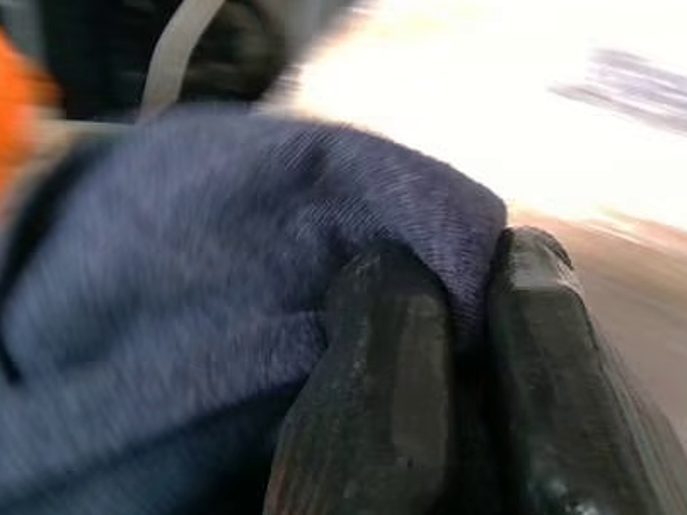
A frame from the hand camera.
Looking through the camera, the navy cloth near <140, 328> is about 9 centimeters away.
From the viewpoint of this photo, pixel <348, 140> is 9 centimeters away.
The z-distance from the camera to pixel <166, 372> is 8 centimeters.
Seen from the camera, pixel <350, 282> lies at a depth of 8 centimeters.
